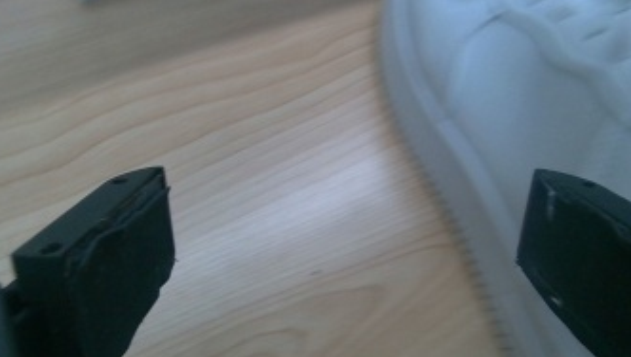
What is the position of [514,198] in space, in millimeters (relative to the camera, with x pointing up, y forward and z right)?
(-8, 155, 75)

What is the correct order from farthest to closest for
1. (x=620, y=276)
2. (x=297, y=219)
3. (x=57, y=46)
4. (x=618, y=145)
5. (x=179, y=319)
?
(x=57, y=46) > (x=297, y=219) > (x=179, y=319) > (x=618, y=145) > (x=620, y=276)

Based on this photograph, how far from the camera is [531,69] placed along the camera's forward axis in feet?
0.495

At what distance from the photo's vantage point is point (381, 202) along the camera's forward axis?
192mm

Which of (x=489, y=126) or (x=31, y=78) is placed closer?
(x=489, y=126)

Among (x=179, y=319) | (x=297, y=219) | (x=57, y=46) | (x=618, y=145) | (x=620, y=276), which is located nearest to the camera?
(x=620, y=276)

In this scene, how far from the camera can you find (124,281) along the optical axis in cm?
7.6

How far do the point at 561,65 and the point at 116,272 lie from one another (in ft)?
0.493

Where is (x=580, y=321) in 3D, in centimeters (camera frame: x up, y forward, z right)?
(-2.7, 7.4, 4.9)

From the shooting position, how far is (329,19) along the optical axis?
241 mm

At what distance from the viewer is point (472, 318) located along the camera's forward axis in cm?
17.1

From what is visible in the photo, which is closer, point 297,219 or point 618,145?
point 618,145

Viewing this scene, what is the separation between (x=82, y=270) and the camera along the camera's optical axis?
2.53 inches

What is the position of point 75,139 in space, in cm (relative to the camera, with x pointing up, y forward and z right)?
(1.7, 18.5, -10.7)

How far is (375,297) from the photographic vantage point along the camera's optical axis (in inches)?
6.71

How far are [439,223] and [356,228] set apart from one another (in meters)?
0.040

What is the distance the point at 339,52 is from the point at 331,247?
11.3 cm

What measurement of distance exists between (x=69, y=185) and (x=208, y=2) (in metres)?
0.125

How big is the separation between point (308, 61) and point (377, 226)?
0.098 meters

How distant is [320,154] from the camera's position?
0.199 meters

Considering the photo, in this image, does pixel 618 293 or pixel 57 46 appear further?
pixel 57 46

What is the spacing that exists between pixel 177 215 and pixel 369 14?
0.162 metres

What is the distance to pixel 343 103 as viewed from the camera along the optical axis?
21.5cm
